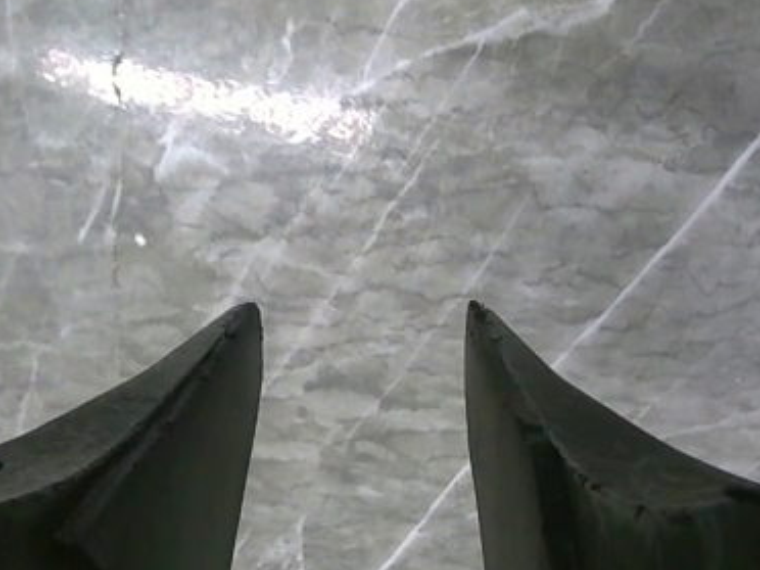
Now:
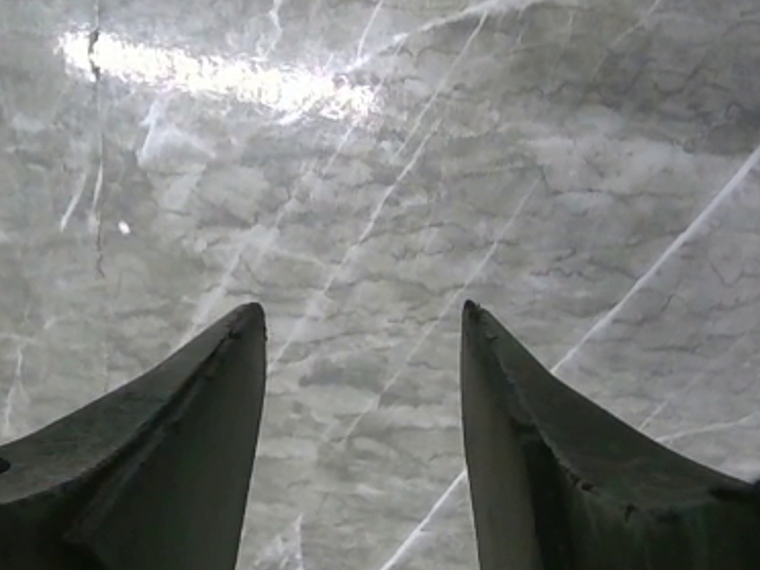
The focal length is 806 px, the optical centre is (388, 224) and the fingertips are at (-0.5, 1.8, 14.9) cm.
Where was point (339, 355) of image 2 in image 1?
[342, 361]
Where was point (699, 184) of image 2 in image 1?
[679, 200]
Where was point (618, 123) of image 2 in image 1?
[604, 143]
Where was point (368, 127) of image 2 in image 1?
[373, 146]
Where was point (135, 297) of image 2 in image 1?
[149, 306]
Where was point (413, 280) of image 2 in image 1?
[413, 290]
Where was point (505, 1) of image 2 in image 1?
[500, 30]
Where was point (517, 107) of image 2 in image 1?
[511, 128]
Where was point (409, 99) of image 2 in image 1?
[411, 120]
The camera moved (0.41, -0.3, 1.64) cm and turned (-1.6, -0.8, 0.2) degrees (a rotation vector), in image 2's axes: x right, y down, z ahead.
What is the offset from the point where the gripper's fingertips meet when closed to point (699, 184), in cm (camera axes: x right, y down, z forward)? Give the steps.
In image 1: (679, 200)
Lens distortion: small
Without the rotation = (679, 200) rotated by (1.6, 0.8, -0.2) degrees = (692, 176)
Parallax in y = 176 − 184 = -8 px, too small to triangulate
Estimated depth ≈ 21.7 cm
Right of the camera = (x − centre x) × depth ÷ focal length = (699 − 388) × 21.7 ÷ 806 = 8.4 cm
Down from the camera = (y − centre y) × depth ÷ focal length = (184 − 224) × 21.7 ÷ 806 = -1.1 cm
From the fingertips = (right, down, depth) − fingertips = (8.4, -1.1, 21.7) − (-0.5, 1.8, 14.9) = (8.9, -2.9, 6.8) cm
Would closing now pinch that exact spot? no
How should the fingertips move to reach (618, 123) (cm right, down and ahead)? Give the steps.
In image 1: (604, 143)
Lens distortion: small
Without the rotation = (604, 143) rotated by (1.6, 0.8, -0.2) degrees = (617, 119)
Parallax in y = 119 − 123 = -4 px, too small to triangulate
Estimated depth ≈ 21.4 cm
Right of the camera = (x − centre x) × depth ÷ focal length = (618 − 388) × 21.4 ÷ 806 = 6.1 cm
Down from the camera = (y − centre y) × depth ÷ focal length = (123 − 224) × 21.4 ÷ 806 = -2.7 cm
From the fingertips = (right, down, depth) − fingertips = (6.1, -2.7, 21.4) − (-0.5, 1.8, 14.9) = (6.6, -4.5, 6.5) cm
Would closing now pinch that exact spot? no
